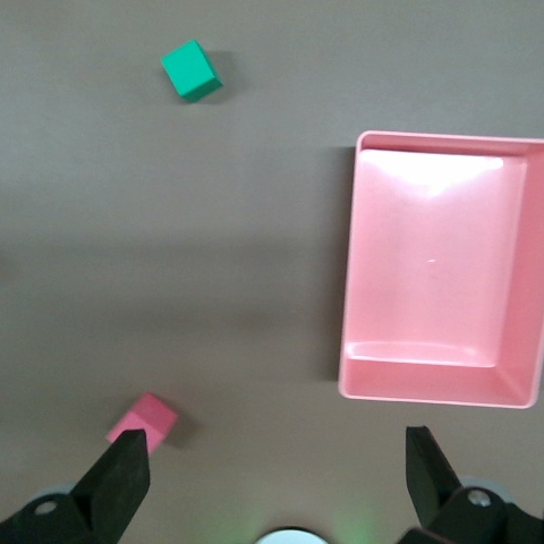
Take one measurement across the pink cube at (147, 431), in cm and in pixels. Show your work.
Real size ≈ 6.3 cm
Opposite edges: (126, 414), (160, 442)
Size in pixels = √((160 - 126)² + (442 - 414)²) = 44 px
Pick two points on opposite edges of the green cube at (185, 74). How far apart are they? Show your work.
Real size ≈ 5.4 cm
Opposite edges: (172, 83), (210, 61)
Size in pixels = √((210 - 172)² + (83 - 61)²) = 44 px
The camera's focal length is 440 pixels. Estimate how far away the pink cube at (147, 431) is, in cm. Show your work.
Distance from the camera = focal length × real size / size in pixels = 440 × 6.3 / 44 = 63.0 cm
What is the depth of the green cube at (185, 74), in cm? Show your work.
Distance from the camera = focal length × real size / size in pixels = 440 × 5.4 / 44 = 54.0 cm
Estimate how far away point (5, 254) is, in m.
0.64
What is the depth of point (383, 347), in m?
0.64
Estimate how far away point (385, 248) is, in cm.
61.0
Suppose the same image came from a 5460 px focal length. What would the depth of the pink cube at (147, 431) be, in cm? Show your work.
Distance from the camera = focal length × real size / size in pixels = 5460 × 6.3 / 44 = 781.8 cm
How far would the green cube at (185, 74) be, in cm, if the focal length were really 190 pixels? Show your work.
Distance from the camera = focal length × real size / size in pixels = 190 × 5.4 / 44 = 23.3 cm
